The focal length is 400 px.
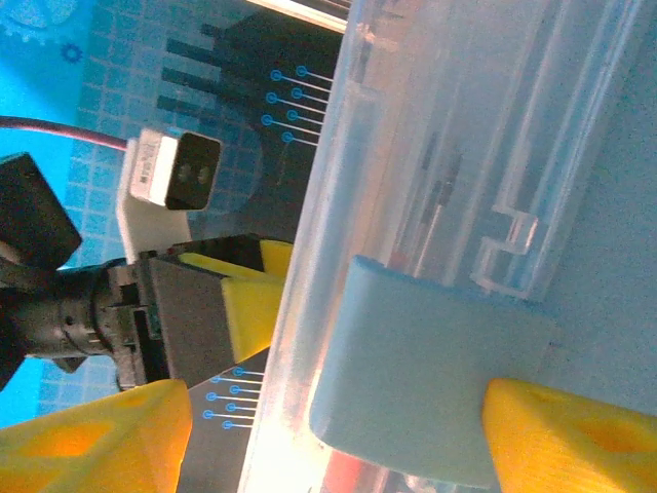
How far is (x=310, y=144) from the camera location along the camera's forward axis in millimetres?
693

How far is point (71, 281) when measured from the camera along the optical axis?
0.229m

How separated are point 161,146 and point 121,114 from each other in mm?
509

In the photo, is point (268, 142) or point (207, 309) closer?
point (207, 309)

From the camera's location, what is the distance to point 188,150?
0.658 ft

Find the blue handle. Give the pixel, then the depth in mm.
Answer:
(431, 381), 93 mm

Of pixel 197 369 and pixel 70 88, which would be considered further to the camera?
pixel 70 88

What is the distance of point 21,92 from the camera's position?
58.1 centimetres

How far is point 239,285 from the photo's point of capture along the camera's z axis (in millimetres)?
159

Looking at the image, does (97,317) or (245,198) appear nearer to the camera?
(97,317)

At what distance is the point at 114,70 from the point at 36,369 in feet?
1.527

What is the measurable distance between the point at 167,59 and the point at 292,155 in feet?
0.787

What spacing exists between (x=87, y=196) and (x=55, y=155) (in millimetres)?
73

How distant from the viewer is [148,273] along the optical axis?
168mm

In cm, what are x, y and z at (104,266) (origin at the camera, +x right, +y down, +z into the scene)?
(-13.0, 0.9, 23.0)

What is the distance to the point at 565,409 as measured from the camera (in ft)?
0.239

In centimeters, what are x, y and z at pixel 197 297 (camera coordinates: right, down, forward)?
(-5.3, 1.9, 16.0)

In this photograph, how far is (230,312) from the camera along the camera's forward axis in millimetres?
157
